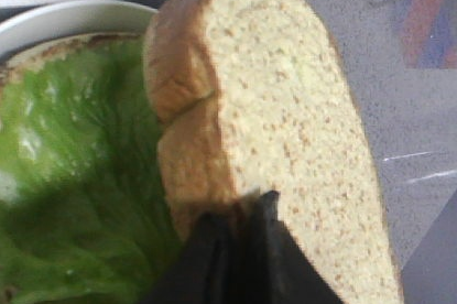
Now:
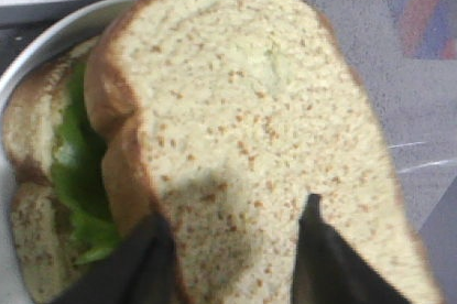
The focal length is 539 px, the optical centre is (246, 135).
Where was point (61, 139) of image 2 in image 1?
out of view
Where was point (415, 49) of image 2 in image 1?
[410, 56]
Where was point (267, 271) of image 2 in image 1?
hidden
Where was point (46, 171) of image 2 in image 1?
out of view
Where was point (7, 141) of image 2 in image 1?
out of view
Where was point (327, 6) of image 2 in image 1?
hidden
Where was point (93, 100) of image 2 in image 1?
moved
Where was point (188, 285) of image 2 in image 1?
out of view
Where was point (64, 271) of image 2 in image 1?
out of view
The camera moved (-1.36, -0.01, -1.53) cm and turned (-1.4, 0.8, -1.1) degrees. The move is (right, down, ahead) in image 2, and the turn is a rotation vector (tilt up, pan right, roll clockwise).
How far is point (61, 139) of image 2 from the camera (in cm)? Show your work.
Match in image 1: out of view, so can't triangulate
Estimated depth ≈ 14.8 cm
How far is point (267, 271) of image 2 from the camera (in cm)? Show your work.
Match in image 1: hidden, so can't triangulate
Estimated depth ≈ 15.1 cm
